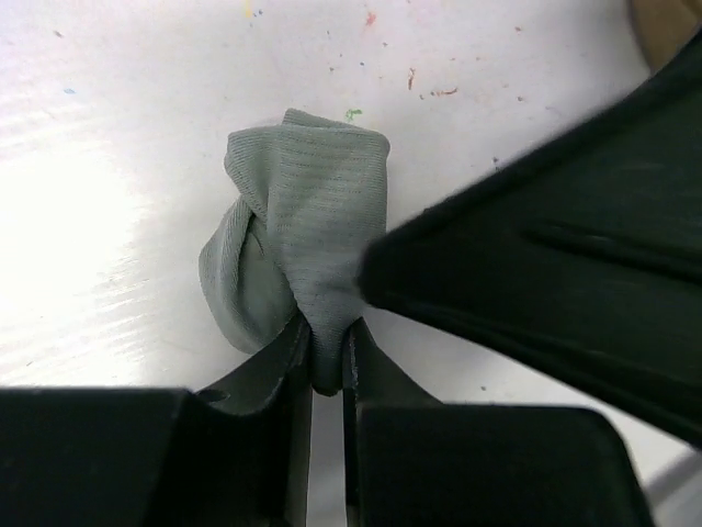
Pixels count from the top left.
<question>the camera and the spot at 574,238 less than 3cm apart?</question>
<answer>No.</answer>
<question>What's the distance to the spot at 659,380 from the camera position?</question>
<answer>6.7cm.</answer>
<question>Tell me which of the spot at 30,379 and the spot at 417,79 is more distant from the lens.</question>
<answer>The spot at 417,79.</answer>
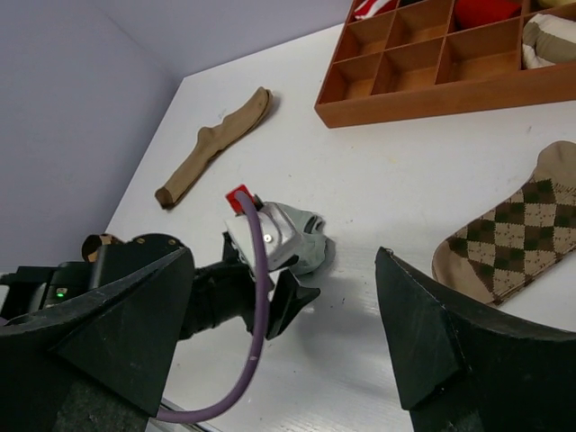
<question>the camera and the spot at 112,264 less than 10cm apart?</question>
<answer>No.</answer>
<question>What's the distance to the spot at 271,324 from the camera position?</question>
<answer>34.6cm.</answer>
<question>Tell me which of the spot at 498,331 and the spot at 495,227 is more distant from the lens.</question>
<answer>The spot at 495,227.</answer>
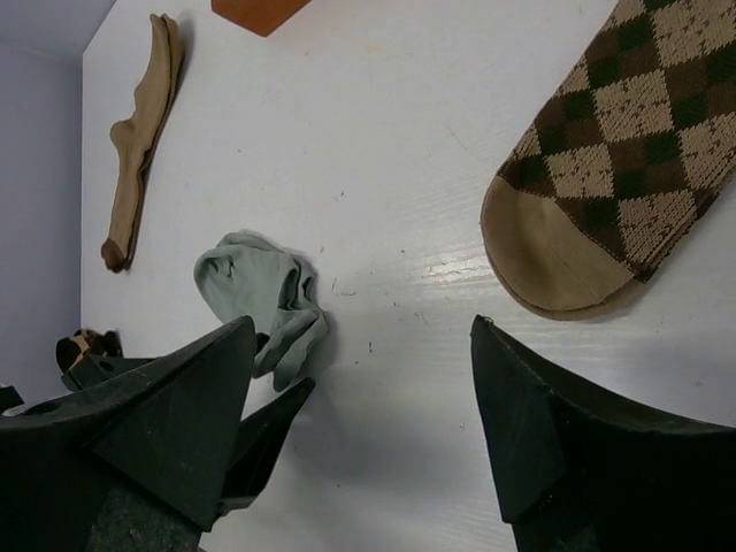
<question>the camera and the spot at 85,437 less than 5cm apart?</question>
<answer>No.</answer>
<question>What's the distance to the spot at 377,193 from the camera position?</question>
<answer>28.0cm.</answer>
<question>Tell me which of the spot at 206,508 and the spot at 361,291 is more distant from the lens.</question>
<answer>The spot at 361,291.</answer>
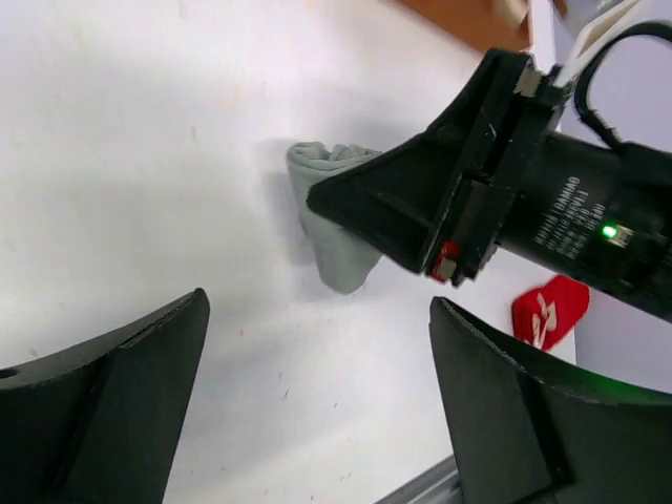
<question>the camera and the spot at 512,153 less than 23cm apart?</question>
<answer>Yes.</answer>
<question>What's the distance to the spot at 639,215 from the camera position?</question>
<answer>15.1cm.</answer>
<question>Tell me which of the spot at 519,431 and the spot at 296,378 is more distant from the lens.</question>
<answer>The spot at 296,378.</answer>
